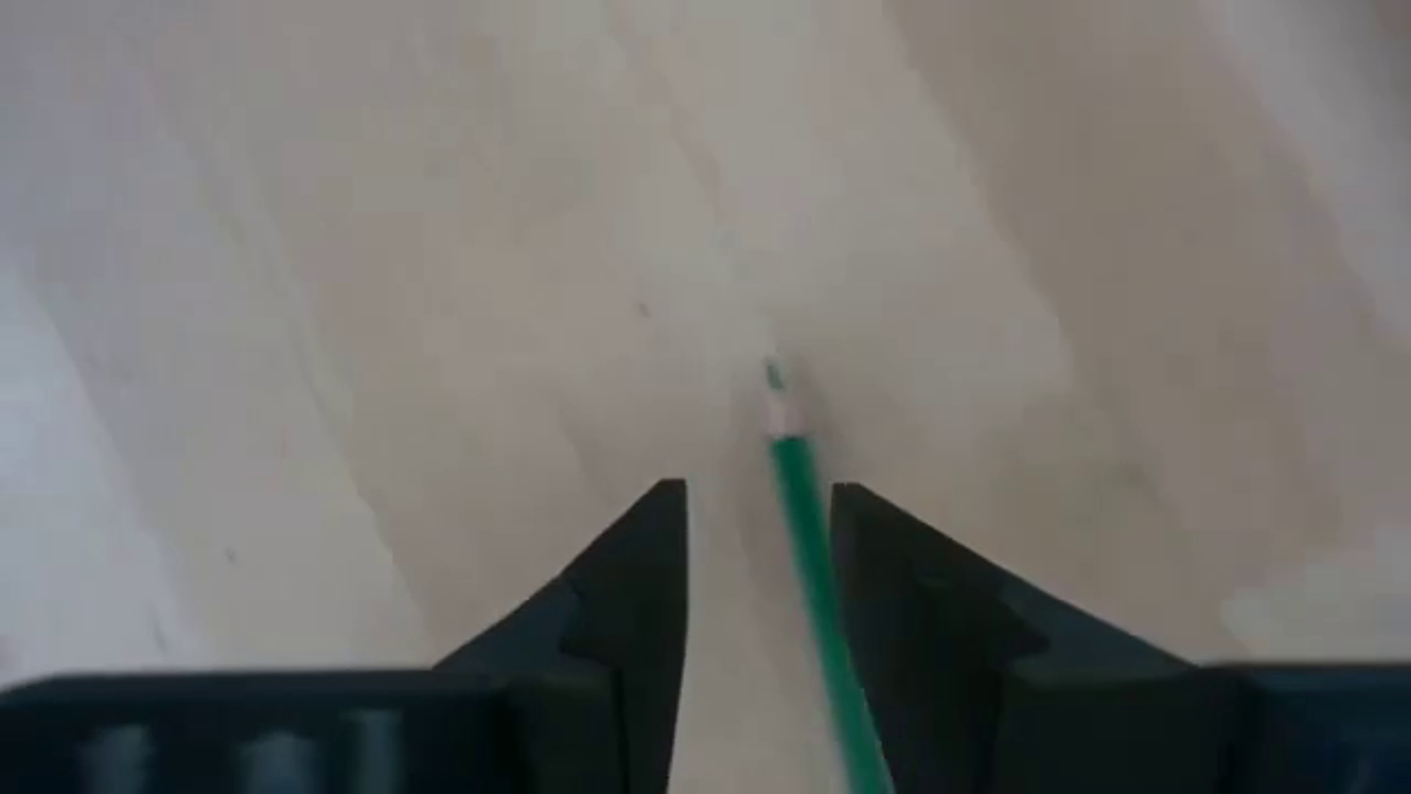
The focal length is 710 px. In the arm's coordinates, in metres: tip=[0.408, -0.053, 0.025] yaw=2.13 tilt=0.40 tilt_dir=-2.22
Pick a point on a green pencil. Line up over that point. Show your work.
Green pencil: at (796, 475)
Going straight down, the gripper lands at: (779, 492)
Error right in the image ≈ 0.004 m
Error up in the image ≈ 0.004 m
Image right, in the arm's axes = (cos(yaw), sin(yaw)) = (cos(2.13), sin(2.13)) = (-0.531, 0.848)
Image up, in the arm's axes = (-sin(yaw), cos(yaw)) = (-0.848, -0.531)
Move = error right × image right + error up × image up = 0.004 × (-0.531, 0.848) + 0.004 × (-0.848, -0.531) = (-0.006, 0.001) m
New position = tip + move = (0.408, -0.053) + (-0.006, 0.001) = (0.402, -0.052) m
Distance to move = √((-0.006)² + 0.001²) = 0.006 m
Lined up before the move (within 0.02 m)? 0.006 < 0.02, so yes
